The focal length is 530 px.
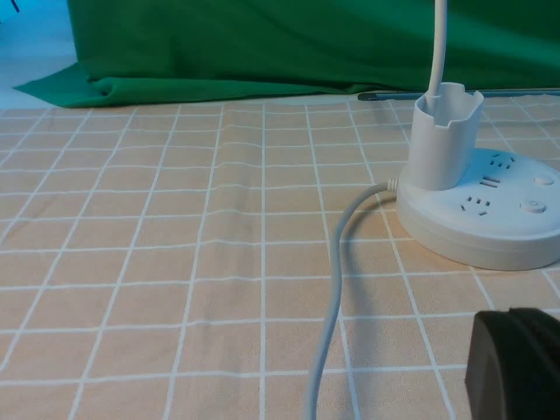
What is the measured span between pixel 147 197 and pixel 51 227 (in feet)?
0.24

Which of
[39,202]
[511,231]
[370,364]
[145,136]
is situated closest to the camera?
[370,364]

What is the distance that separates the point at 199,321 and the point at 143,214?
0.13 metres

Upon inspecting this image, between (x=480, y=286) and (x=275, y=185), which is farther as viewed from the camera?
(x=275, y=185)

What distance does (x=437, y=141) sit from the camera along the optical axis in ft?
1.16

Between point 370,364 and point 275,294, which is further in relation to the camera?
point 275,294

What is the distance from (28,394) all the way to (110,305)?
6.8 cm

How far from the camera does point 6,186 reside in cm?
44.9

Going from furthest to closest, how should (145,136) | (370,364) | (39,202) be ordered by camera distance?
1. (145,136)
2. (39,202)
3. (370,364)

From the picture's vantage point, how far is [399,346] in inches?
11.96

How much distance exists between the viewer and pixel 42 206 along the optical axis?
0.42 m

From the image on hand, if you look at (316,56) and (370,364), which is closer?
(370,364)

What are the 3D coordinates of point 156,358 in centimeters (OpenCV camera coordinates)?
(-6.9, 8.4, 30.1)

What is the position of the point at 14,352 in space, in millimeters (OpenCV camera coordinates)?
(-149, 80, 306)

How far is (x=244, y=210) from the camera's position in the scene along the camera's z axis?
418mm

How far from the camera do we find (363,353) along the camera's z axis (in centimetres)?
29.9

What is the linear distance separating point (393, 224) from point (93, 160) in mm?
272

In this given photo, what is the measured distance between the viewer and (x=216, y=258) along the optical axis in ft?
1.22

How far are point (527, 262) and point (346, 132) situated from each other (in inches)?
9.47

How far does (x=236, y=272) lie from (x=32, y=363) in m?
0.13

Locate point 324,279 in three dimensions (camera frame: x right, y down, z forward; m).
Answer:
(0.030, 0.046, 0.351)

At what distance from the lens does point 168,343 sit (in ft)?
1.01

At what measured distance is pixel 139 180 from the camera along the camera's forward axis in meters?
0.46
